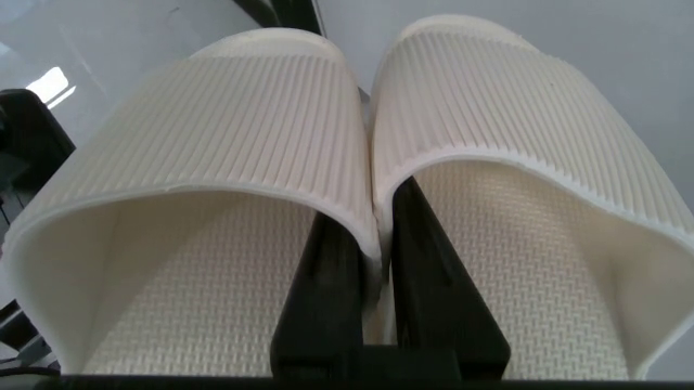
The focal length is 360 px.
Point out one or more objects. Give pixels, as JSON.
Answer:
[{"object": "white slippers", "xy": [249, 119]}]

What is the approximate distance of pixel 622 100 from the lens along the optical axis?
35.1 centimetres
